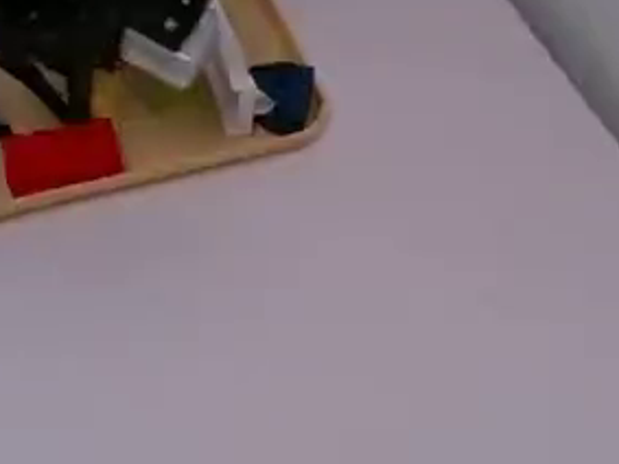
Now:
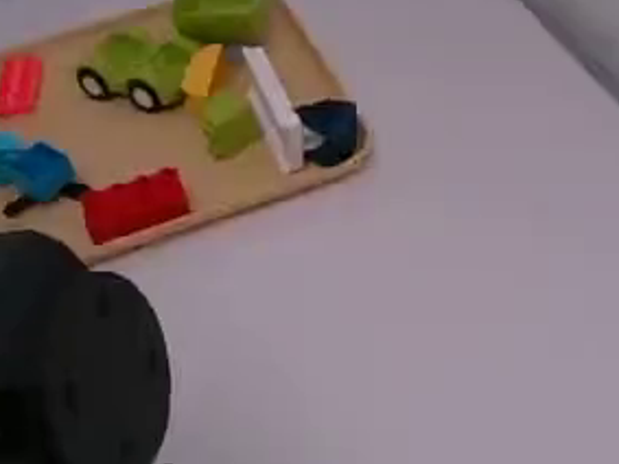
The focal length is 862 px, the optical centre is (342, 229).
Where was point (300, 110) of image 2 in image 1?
[254, 70]
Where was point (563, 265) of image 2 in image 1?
[518, 272]
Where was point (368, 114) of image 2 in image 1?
[324, 79]
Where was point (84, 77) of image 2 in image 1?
hidden
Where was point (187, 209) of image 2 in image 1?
[120, 167]
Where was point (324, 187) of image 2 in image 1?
[270, 158]
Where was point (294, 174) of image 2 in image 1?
[239, 139]
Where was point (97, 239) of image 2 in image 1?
[16, 191]
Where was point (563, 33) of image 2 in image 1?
[530, 15]
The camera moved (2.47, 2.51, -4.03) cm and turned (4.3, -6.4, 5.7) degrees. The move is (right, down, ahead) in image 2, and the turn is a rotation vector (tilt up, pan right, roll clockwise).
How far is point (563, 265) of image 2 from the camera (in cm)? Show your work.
Same point in image 1: (518, 272)
Lens distortion: small
With the camera's turn undone = (518, 272) rotated by (-4.3, 6.4, -5.7) degrees = (629, 316)
Shift in x = 629 - 563 = 66 px
Pixels from centre = 629 - 342 = 287 px
Depth = (focal length · move right - pixels from centre · move ahead) / shift = (862 · 2.47 - 287 · (-4.03)) / 66 = (2129.14 - (-1156.61)) / 66 = 3285.75 / 66 = 49.8 cm
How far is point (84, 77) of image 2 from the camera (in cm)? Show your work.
Same point in image 1: hidden, so can't triangulate
Depth by eye ≈ 65.2 cm
